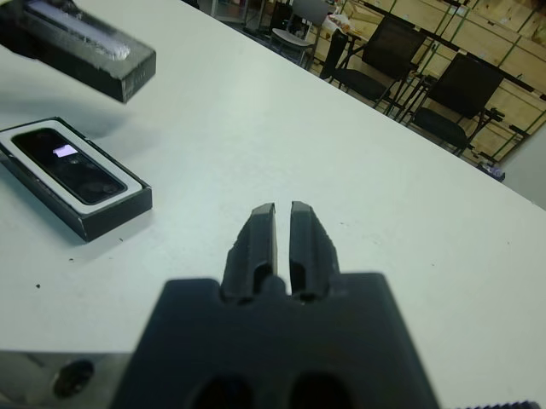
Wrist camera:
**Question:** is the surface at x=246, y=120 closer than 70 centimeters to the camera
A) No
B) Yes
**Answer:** B

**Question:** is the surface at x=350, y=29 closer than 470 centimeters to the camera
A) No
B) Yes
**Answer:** B

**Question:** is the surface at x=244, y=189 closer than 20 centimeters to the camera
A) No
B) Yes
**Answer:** A

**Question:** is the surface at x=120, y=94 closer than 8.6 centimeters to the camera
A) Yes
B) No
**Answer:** B

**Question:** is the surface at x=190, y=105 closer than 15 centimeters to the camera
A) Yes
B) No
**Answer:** B

